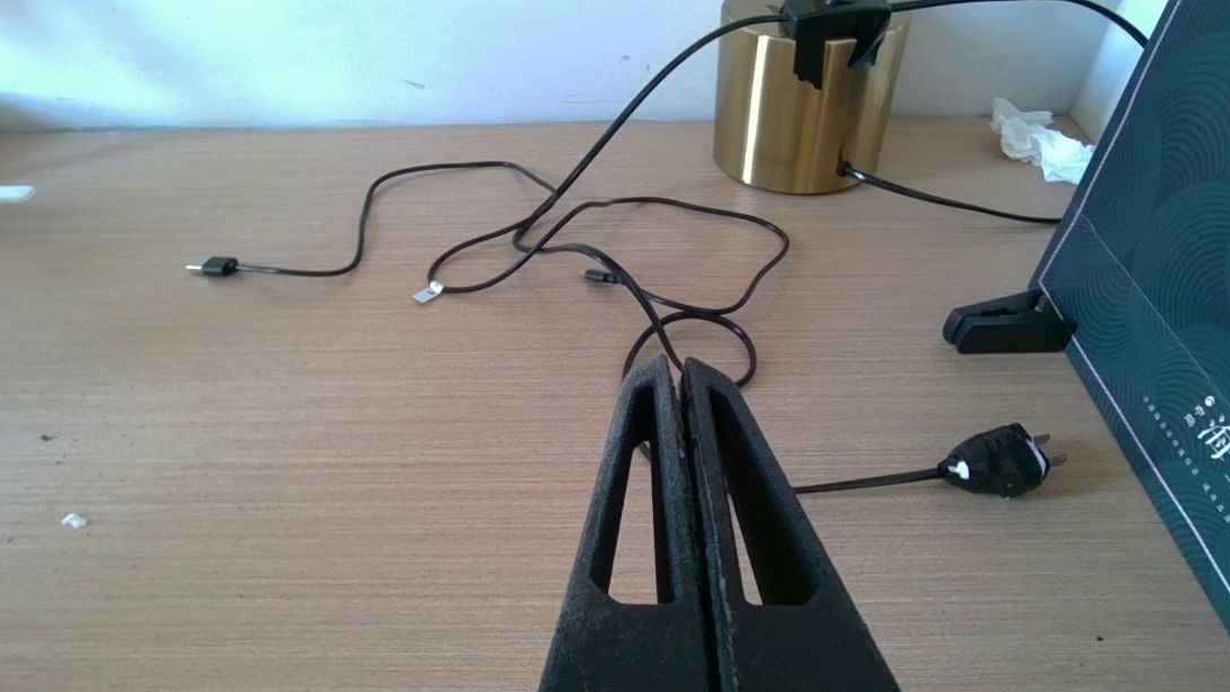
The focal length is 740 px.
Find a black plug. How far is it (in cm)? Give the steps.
Pixel: (1000, 464)
Edges: (978, 435), (1026, 493)
Size in the image = sqrt((1026 - 978)^2 + (493 - 435)^2) = 75 px
Actual size ≈ 3.2 cm
Depth = focal length * actual size / size in the image = 740 * 3.2 / 75 = 31.6 cm
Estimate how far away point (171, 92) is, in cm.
57.0
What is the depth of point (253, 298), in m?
0.441
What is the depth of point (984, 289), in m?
0.433
